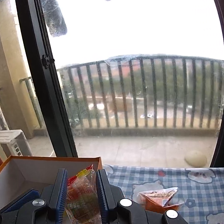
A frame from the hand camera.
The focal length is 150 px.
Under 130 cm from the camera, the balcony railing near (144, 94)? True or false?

True.

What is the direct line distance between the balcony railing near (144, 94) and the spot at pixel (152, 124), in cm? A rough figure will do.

My estimate is 13 cm.

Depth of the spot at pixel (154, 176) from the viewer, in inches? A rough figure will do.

It's 17 in away.

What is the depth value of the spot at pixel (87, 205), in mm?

97 mm.

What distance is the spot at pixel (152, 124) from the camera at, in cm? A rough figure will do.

Looks like 63 cm.

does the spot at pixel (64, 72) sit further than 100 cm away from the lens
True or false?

False.

